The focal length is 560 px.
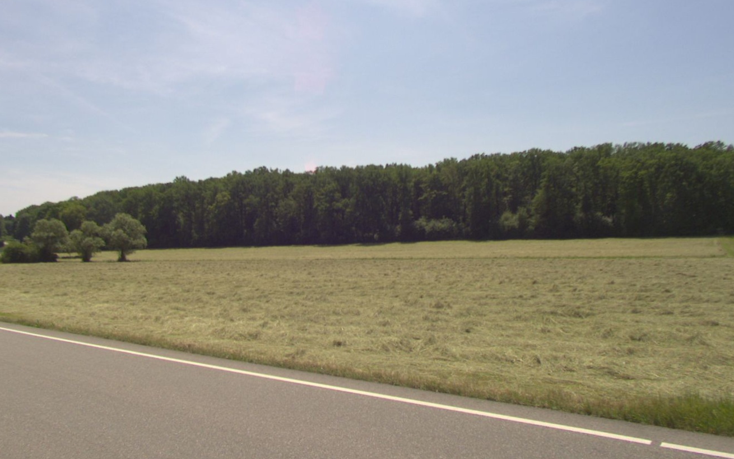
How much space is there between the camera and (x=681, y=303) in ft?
81.7

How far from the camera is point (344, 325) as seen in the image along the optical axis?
20058 mm

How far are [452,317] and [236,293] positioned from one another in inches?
807

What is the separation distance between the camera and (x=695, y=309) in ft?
68.7

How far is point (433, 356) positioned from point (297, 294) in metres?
21.6

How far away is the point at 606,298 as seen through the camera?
26.7 meters

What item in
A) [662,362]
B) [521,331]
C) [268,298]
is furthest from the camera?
[268,298]

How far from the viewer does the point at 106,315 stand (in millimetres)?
25409

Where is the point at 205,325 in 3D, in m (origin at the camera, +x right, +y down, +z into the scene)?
(-6.02, 3.48, 20.23)

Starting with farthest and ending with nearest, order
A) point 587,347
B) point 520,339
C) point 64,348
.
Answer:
point 520,339 → point 587,347 → point 64,348

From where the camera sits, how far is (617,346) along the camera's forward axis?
45.7 ft

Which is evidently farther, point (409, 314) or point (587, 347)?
point (409, 314)

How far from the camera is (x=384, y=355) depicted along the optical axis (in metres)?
14.3

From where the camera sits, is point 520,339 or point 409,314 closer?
point 520,339

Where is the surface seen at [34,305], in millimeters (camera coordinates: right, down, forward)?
(-20102, 4428, 31643)

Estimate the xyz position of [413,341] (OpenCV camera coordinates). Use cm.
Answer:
(120, 291, 1507)

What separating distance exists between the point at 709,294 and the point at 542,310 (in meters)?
11.2

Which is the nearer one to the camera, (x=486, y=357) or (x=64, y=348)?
(x=64, y=348)

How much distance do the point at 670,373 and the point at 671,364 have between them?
1.78 feet

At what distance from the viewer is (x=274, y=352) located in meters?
14.9

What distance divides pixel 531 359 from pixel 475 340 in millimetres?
3084

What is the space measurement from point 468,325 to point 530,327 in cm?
190

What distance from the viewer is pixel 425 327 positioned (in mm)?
18691
